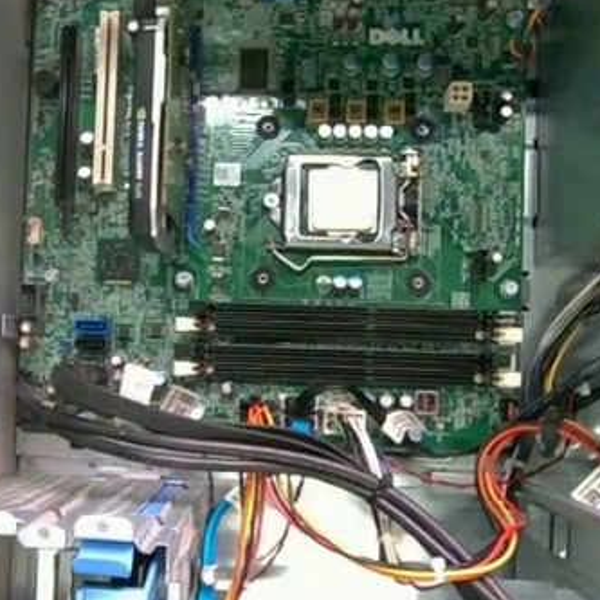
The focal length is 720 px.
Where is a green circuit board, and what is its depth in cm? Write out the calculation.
Pixel: (296, 60)
Endpoints: (30, 166), (520, 174)
Apparent size = √((520 - 30)² + (174 - 166)²) = 490 px
Physical size ≈ 24.2 cm
Depth = focal length · physical size / apparent size = 720 · 24.2 / 490 = 35.6 cm
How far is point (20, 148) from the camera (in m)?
0.35
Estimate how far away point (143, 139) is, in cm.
28.5
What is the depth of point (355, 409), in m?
0.33
